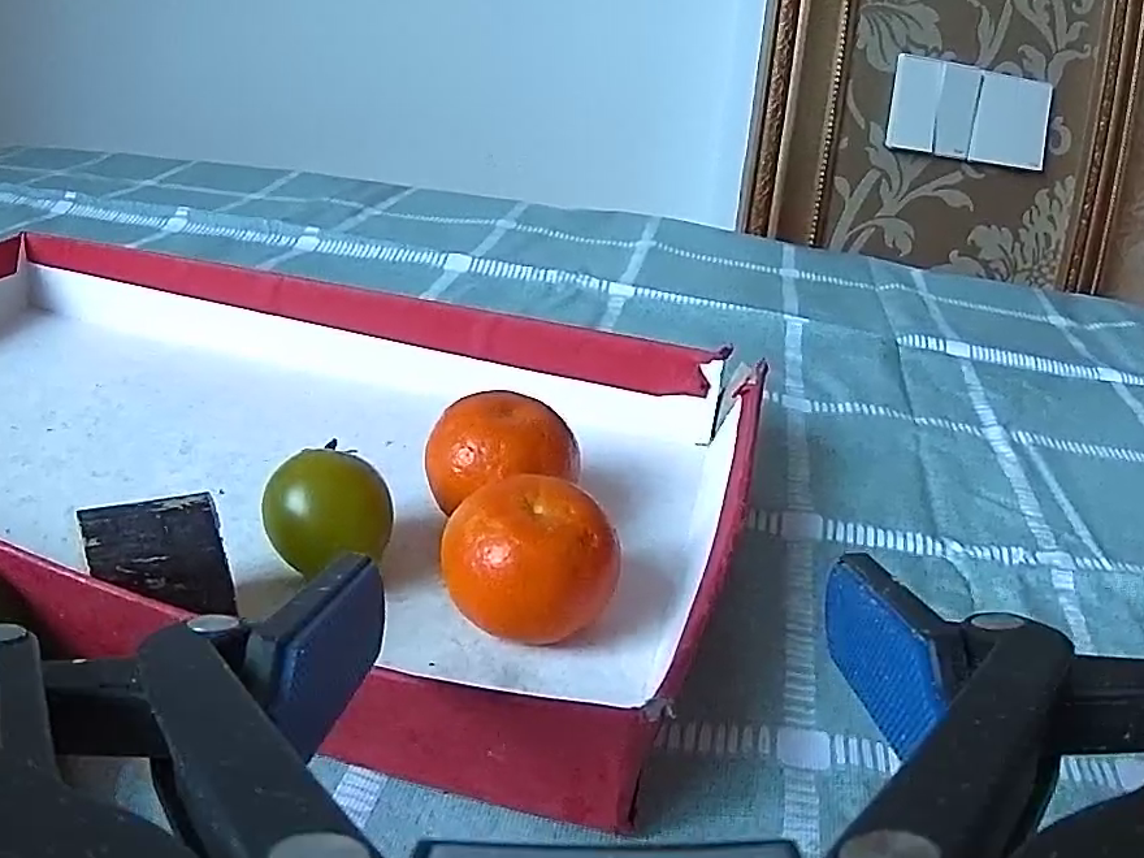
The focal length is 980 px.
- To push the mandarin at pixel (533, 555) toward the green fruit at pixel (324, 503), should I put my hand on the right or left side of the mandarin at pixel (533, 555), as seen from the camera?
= right
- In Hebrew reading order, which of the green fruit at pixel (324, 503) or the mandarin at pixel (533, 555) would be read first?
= the mandarin
